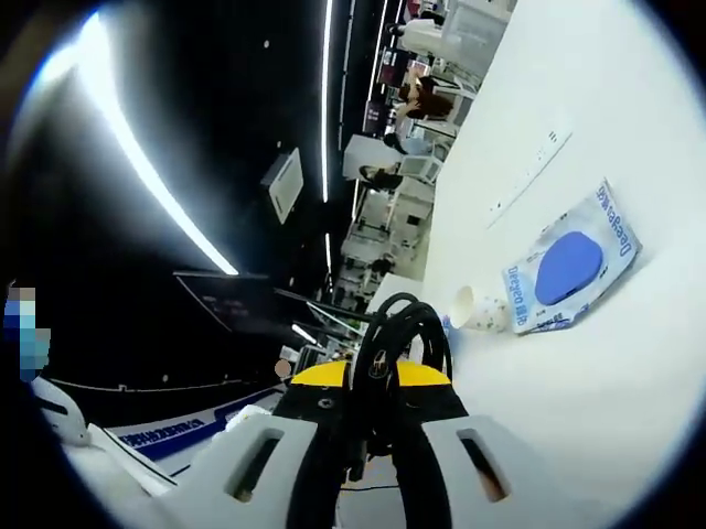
Prompt: What's the extra depth of point column 522, row 386 beyond point column 339, row 399? (Unit: m) Tell me briefly.
Response: Close to 0.14 meters.

Prompt: What's the distance from my viewpoint to point column 211, row 208? (Unit: m) Tell me briefly.
Response: Close to 2.15 meters.

Prompt: Check: point column 223, row 163 nearer than 3 meters to camera?
Response: Yes.

Prompt: Is point column 394, row 71 nearer than 1.2 meters to the camera or not?
Response: No.

